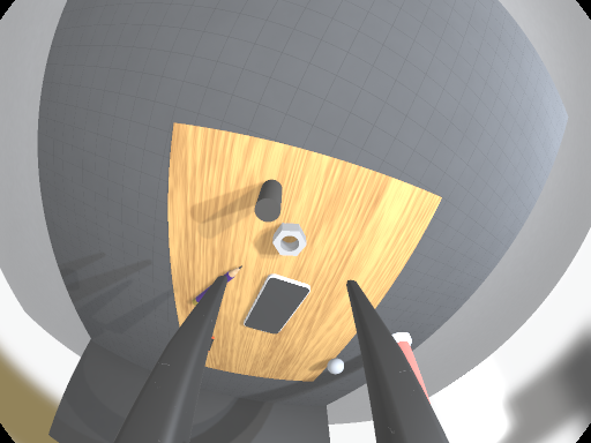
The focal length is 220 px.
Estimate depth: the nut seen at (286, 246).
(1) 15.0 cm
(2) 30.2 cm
2
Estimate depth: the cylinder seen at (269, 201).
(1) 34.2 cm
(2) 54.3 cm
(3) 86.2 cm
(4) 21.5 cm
4
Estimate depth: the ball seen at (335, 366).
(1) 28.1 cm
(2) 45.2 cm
2
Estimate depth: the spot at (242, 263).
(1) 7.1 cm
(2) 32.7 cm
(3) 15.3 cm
2
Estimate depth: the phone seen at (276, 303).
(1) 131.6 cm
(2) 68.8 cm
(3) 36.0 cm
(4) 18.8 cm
3
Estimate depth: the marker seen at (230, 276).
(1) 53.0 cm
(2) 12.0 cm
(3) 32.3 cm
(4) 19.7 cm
3
